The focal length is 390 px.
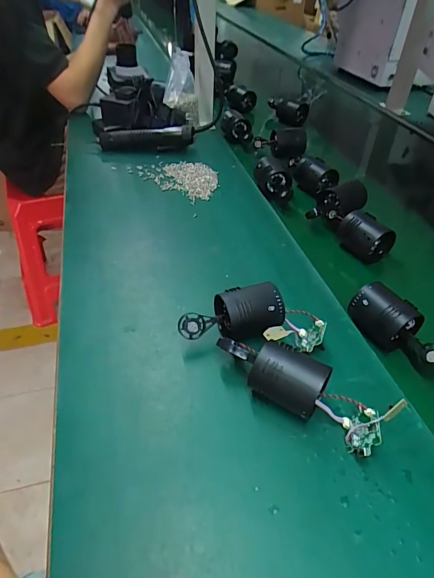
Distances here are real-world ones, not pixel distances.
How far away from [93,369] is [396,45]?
1.375 m

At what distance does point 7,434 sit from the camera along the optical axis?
3.920 feet

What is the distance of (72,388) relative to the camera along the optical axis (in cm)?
38.7

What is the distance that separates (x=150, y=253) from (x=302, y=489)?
369 millimetres

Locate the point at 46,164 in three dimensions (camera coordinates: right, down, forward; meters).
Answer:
(-0.519, -0.380, 1.182)

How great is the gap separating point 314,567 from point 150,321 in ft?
0.948

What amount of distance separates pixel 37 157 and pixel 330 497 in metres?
1.207

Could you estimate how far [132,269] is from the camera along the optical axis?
1.750 feet

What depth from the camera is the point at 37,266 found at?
139.6 cm

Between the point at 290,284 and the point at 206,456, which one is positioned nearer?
the point at 206,456

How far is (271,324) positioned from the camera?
1.396 feet

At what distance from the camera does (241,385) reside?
405 mm

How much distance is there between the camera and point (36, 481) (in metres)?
1.053

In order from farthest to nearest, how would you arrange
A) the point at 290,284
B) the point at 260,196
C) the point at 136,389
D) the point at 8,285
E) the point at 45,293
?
1. the point at 8,285
2. the point at 45,293
3. the point at 260,196
4. the point at 290,284
5. the point at 136,389

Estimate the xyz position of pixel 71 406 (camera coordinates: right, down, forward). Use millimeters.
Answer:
(-138, 112, 371)

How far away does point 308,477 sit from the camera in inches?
13.27

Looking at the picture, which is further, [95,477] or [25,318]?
[25,318]

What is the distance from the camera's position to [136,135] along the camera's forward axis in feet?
2.800

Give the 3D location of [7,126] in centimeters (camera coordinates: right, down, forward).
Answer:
(-61.1, -47.3, 112.9)

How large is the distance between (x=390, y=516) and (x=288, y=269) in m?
0.327

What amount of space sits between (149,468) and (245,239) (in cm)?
36.9

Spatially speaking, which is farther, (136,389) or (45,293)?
(45,293)

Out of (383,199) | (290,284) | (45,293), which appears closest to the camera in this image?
(290,284)
